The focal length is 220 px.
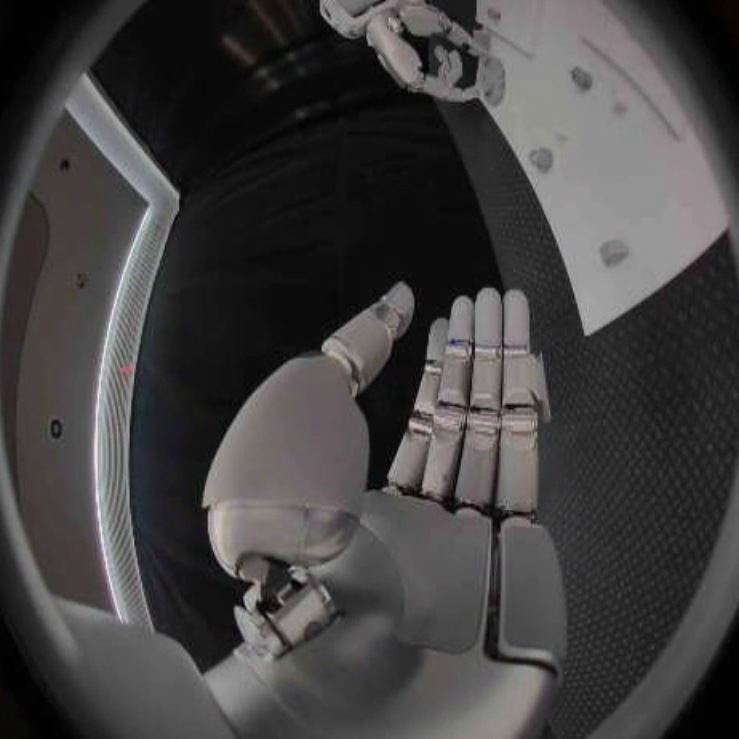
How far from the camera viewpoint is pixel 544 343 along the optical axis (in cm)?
23.6

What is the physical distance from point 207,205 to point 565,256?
1.81m

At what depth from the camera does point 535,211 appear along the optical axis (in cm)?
20.6

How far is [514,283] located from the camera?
30.0cm

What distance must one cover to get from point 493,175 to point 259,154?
1.48m

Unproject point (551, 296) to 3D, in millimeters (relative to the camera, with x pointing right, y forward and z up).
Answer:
(223, 210, 72)

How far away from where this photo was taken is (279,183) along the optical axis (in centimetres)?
92.7

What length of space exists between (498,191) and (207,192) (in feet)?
6.07

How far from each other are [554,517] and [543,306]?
0.757 feet

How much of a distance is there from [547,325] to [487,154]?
0.900ft

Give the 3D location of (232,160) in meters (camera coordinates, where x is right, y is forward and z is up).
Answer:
(-1.034, 1.172, 1.246)

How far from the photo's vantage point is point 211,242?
3.137 feet

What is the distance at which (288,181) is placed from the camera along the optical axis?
90.3cm

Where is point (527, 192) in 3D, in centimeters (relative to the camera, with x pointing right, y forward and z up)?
(21.1, 21.2, 19.2)

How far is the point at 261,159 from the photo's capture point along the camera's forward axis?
1.04 metres

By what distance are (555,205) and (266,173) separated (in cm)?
137.0

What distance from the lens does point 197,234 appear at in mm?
1041

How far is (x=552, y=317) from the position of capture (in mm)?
212
